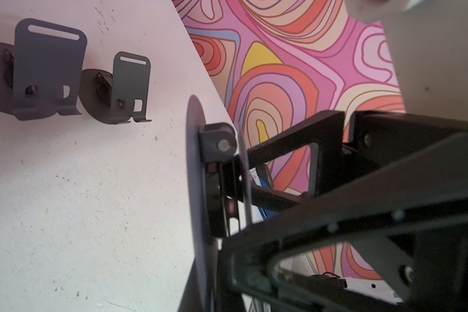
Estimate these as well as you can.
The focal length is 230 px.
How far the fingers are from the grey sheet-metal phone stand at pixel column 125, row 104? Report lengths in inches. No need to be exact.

10

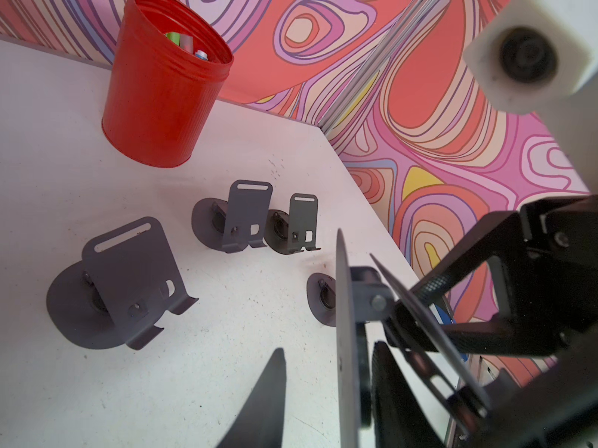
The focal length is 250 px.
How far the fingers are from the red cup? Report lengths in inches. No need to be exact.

12

